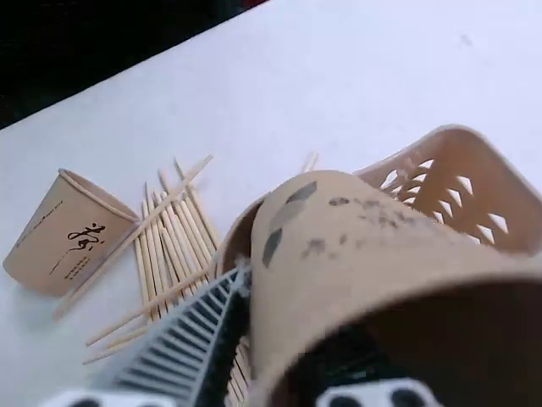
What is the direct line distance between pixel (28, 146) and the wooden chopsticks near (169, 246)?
About 16.1 cm.
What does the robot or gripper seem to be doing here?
Handling a paper cup
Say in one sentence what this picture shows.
A gripper's-eye view shows brown paper cups, a pile of thin wooden sticks and a tan basket on a white surface.
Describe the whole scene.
A brown cup with dark leaf-like prints fills much of the foreground, close to the gripper. Behind it on a white surface are a loose pile of wooden sticks, a smaller cup with dark writing lying on the left, and a tan basket with cut-out holes on the right. The area beyond the far edge of the surface is dark.
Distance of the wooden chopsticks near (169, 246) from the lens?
About 32.0 cm.
